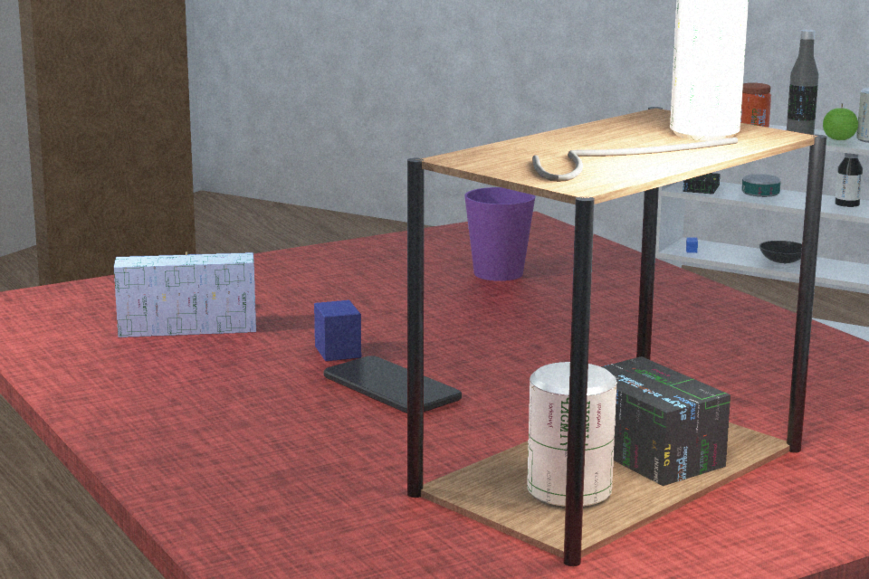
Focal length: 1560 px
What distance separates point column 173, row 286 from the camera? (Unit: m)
1.77

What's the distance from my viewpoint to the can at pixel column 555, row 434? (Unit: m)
1.32

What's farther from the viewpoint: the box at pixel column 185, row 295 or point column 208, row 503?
box at pixel column 185, row 295

